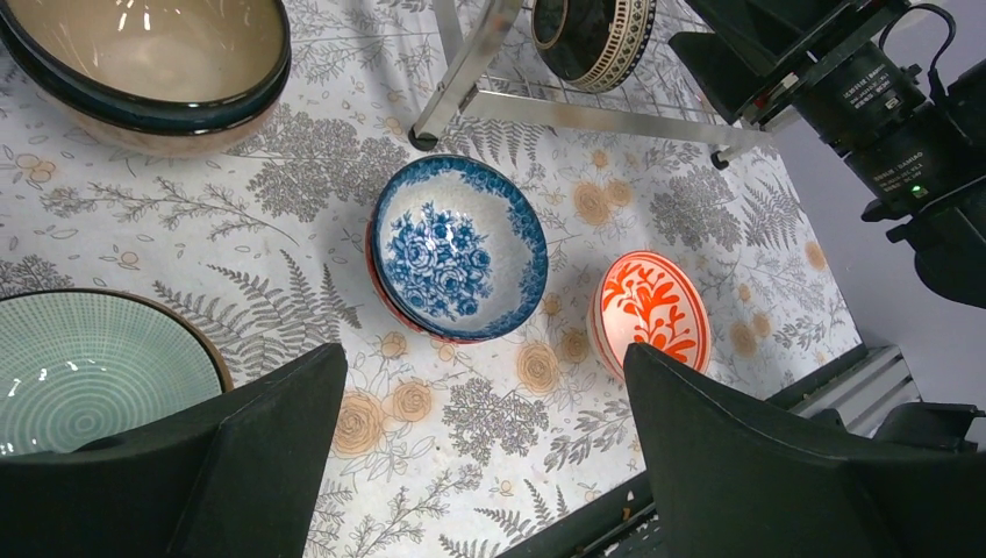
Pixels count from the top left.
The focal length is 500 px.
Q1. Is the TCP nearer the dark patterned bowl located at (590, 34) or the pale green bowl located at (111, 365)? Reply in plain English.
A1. I'd say the pale green bowl.

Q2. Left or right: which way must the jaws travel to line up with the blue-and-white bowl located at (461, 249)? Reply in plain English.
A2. From what I can see, left.

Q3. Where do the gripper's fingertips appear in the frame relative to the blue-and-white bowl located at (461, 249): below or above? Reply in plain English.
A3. In the frame, the gripper's fingertips are below the blue-and-white bowl located at (461, 249).

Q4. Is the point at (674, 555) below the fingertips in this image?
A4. Yes.

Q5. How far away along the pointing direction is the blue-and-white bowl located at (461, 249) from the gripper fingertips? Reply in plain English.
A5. 166 millimetres from the fingertips.

